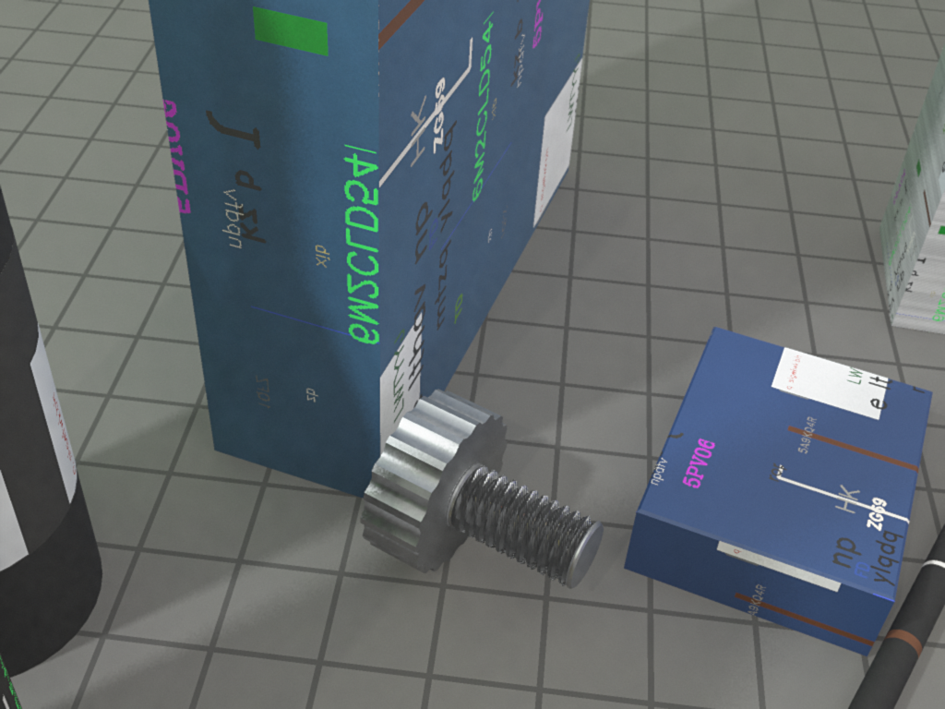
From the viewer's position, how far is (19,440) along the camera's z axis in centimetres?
25.8

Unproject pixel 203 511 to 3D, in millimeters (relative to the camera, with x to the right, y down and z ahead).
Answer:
(-79, 46, 340)

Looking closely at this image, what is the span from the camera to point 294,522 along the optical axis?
13.34 inches

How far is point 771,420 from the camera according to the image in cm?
34.2

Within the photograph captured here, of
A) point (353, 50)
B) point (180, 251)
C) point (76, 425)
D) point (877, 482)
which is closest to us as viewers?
point (353, 50)

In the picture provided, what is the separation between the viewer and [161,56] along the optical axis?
0.875 feet

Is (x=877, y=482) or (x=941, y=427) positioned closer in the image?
(x=877, y=482)

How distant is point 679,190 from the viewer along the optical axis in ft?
1.57

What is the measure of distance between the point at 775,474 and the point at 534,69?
153mm

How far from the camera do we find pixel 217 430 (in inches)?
13.79

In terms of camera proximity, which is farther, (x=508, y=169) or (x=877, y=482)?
(x=508, y=169)

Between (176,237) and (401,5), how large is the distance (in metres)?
0.21

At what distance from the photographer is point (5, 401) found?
0.819 ft

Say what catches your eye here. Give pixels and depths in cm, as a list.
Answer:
- box [785,489]: 32.2 cm

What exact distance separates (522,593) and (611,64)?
313 millimetres

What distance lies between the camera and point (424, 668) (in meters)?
0.30

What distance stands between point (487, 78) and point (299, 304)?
8.7 cm

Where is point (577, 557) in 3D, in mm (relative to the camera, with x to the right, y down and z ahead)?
(27, 52, 296)
